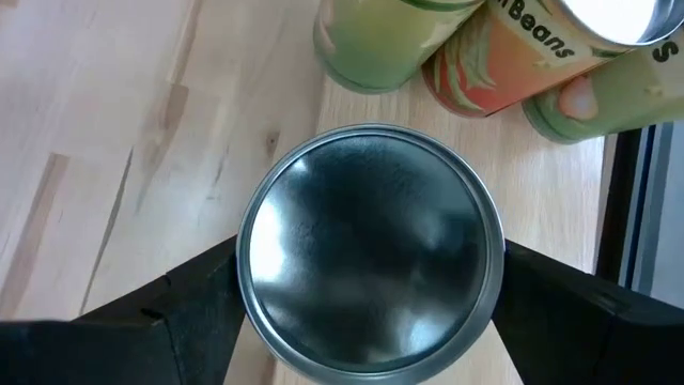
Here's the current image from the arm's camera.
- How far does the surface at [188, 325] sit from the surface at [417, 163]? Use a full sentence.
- Measured point to point, the surface at [417, 163] and the surface at [188, 325] are 64 millimetres apart.
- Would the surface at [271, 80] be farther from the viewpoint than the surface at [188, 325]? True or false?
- true
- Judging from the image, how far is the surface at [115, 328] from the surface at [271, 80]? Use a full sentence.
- As the crow flies, the surface at [115, 328] to the surface at [271, 80] is 215 millimetres.
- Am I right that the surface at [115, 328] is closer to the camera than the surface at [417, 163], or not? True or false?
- true
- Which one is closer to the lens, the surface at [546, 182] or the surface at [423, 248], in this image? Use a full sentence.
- Looking at the surface at [546, 182] and the surface at [423, 248], what sits nearer the lens is the surface at [423, 248].
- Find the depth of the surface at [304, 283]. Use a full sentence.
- The surface at [304, 283] lies at roughly 87 millimetres from the camera.
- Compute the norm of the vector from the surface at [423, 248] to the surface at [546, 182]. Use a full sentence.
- In the real scene, the surface at [423, 248] and the surface at [546, 182] are separated by 184 millimetres, point to point.
